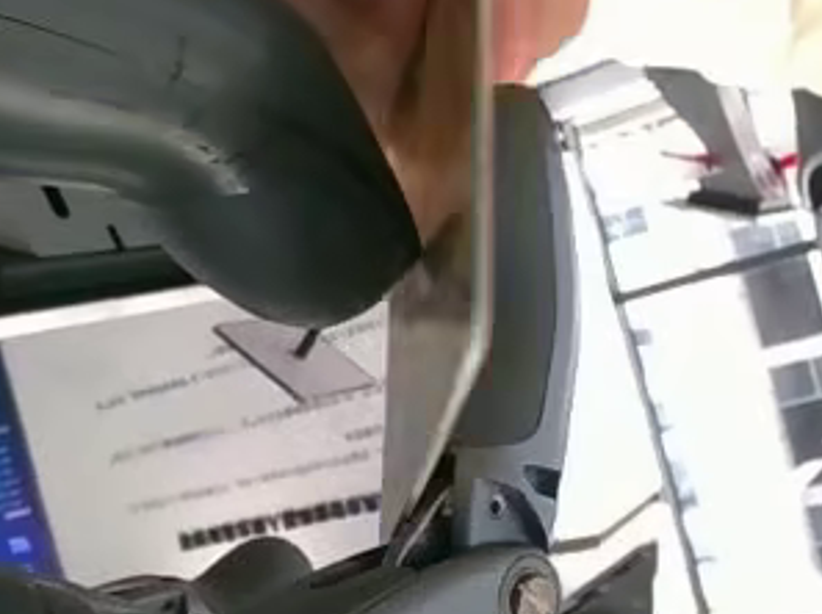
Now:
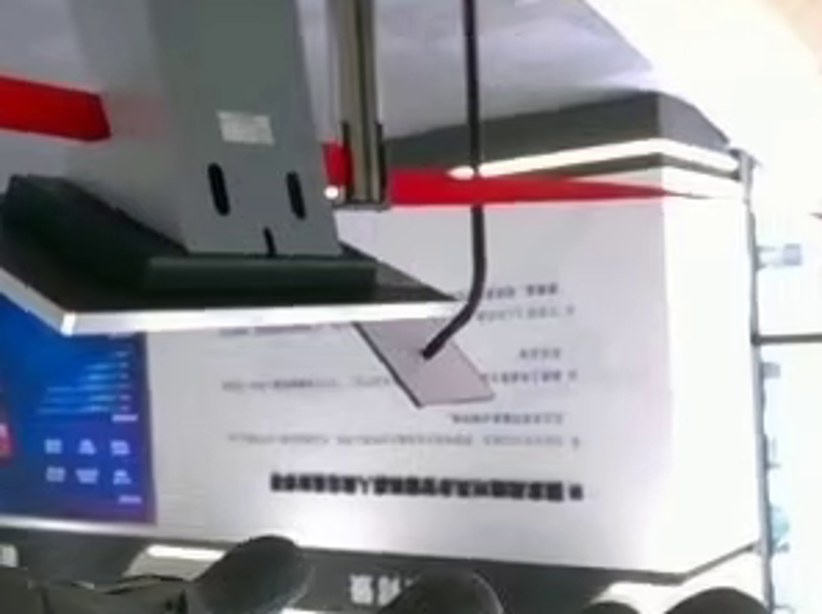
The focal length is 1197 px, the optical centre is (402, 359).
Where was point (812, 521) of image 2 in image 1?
[709, 463]
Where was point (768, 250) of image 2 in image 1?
[613, 220]
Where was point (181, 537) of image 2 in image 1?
out of view
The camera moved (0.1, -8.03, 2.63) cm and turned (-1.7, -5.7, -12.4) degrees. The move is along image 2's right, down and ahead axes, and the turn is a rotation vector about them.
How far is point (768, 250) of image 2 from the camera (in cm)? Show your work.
Match in image 1: (613, 220)
Lens distortion: small
Without the rotation = (613, 220) rotated by (1.7, 5.7, 12.4) degrees = (768, 243)
Shift in y = 243 − 250 = -7 px, too small to triangulate
Estimated depth ≈ 583.1 cm
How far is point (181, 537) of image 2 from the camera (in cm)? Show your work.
Match in image 1: out of view, so can't triangulate
Estimated depth ≈ 653.5 cm
